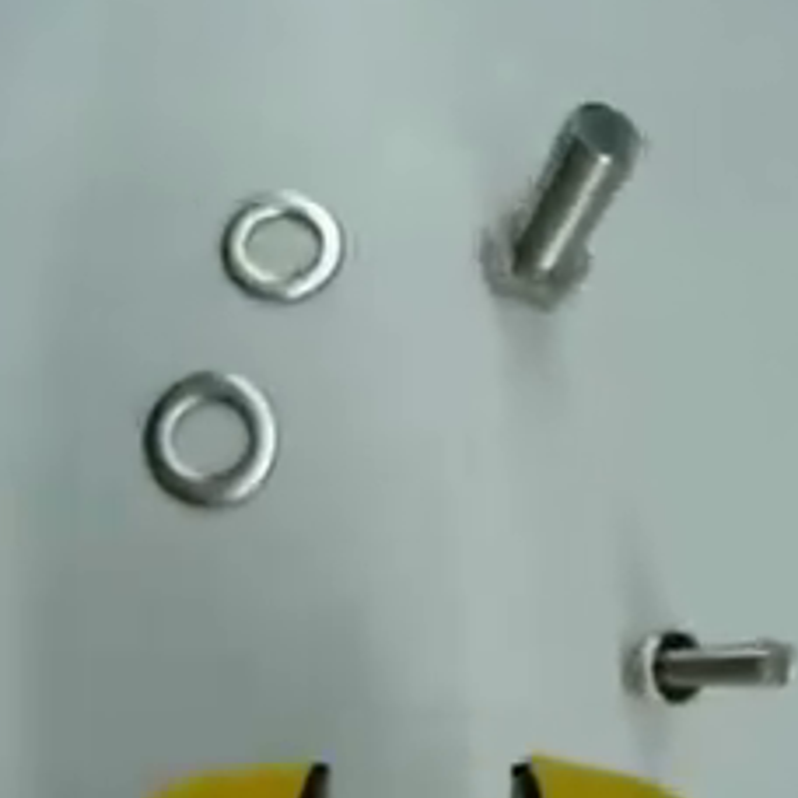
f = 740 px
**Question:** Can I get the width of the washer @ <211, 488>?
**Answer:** About 3.4cm across.

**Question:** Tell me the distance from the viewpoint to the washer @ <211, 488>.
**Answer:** Estimated at 18.5cm.

